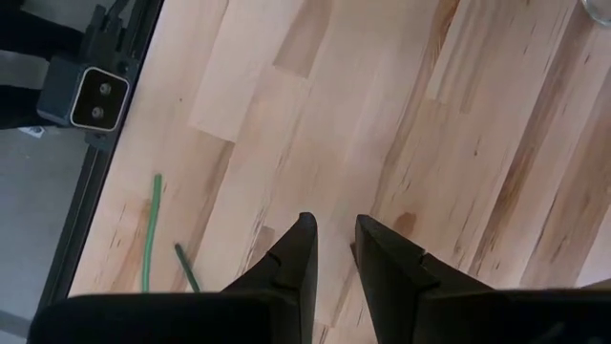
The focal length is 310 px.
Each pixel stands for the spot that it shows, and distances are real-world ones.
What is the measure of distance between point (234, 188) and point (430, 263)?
0.686ft

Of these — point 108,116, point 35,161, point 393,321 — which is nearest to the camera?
point 393,321

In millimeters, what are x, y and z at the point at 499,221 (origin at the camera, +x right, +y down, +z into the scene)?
(156, 40, 255)

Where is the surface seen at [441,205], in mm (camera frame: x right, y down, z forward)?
(108, 27, 255)

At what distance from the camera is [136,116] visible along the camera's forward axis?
0.839ft

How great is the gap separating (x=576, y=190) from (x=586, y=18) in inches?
5.45

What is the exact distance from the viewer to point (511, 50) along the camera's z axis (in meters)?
0.248

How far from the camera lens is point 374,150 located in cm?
25.4

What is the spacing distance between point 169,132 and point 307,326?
227 millimetres

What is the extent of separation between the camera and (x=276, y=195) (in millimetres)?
257

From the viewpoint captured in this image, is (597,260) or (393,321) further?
(597,260)

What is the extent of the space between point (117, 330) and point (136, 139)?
25.9 centimetres

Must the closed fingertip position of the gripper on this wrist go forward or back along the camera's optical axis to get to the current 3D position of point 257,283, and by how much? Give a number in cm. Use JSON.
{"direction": "back", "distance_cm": 4.9}

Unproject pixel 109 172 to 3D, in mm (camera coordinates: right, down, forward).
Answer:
(-171, -1, 259)

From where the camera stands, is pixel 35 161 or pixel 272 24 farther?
pixel 35 161

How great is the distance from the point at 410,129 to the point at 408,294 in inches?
8.19

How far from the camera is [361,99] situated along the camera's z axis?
0.252m

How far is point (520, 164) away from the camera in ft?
0.828

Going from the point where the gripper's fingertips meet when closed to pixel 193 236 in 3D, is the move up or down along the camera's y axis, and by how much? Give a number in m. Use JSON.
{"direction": "down", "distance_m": 0.035}

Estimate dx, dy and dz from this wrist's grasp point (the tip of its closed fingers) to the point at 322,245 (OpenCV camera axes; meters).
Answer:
(-0.002, 0.042, 0.149)

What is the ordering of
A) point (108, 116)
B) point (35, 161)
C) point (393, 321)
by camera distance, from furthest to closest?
point (35, 161) > point (108, 116) > point (393, 321)

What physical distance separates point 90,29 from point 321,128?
0.592 ft

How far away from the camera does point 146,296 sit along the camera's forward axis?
0.114 ft

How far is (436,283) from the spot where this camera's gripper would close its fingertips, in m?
0.051

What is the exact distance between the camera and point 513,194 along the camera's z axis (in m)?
0.254

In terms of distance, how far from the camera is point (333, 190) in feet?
0.841

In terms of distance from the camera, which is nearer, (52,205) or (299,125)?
(299,125)
